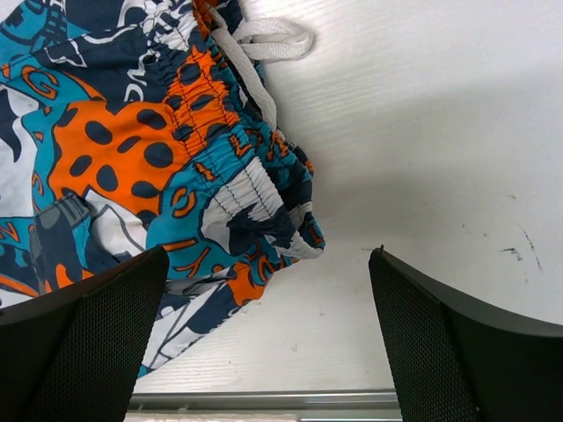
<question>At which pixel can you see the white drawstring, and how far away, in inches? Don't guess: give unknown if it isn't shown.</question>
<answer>(264, 44), 7 in</answer>
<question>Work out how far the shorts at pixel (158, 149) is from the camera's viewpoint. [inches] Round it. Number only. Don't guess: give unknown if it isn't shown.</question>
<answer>6</answer>
